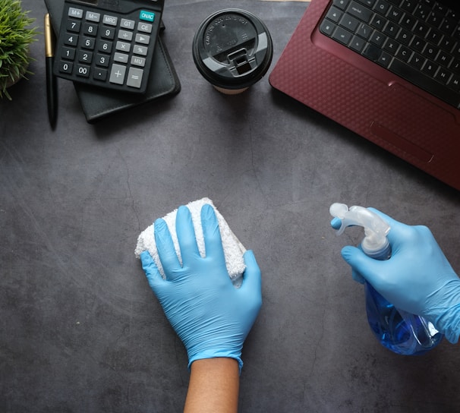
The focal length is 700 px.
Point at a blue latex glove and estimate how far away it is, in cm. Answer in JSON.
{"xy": [203, 288], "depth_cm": 80.6}
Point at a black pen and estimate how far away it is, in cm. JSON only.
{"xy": [49, 73], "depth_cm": 83.5}
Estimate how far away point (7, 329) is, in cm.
84.9
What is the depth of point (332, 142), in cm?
84.7
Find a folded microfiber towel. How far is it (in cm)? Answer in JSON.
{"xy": [196, 215], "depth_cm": 81.6}
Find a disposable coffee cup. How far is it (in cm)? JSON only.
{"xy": [232, 50], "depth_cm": 78.2}
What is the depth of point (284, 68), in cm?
82.2
